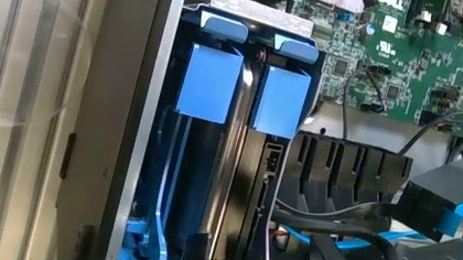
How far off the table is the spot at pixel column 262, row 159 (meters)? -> 0.154 meters
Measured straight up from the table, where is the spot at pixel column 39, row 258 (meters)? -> 0.000 meters
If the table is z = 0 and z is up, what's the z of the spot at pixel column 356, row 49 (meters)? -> 0.018 meters
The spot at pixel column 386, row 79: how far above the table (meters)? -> 0.017 meters
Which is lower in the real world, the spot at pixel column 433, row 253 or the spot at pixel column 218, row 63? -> the spot at pixel column 433, row 253
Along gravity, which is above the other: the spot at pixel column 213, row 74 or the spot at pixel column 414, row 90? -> the spot at pixel column 213, row 74
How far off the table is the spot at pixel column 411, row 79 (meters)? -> 0.016 meters
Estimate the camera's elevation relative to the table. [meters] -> 0.312 meters
